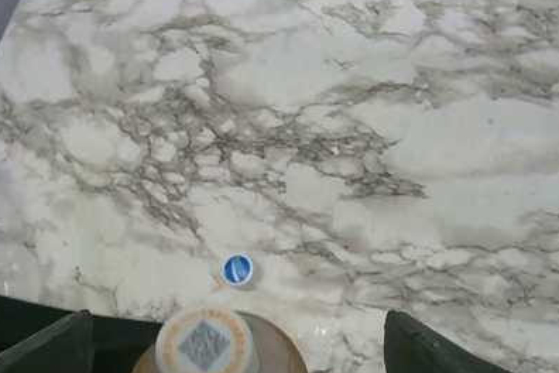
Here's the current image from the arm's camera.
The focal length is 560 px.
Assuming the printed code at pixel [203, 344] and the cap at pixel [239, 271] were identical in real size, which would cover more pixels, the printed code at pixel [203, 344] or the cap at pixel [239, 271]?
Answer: the printed code
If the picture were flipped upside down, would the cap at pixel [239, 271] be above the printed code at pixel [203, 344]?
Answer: no
